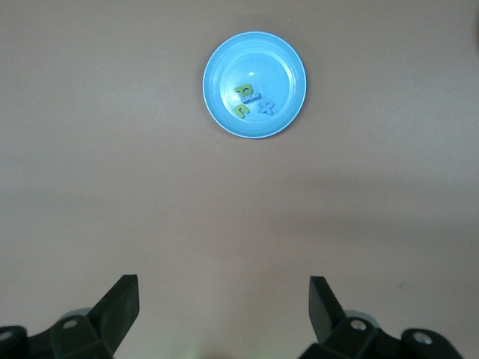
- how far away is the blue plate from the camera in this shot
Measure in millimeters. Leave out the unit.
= 572
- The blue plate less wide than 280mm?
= yes
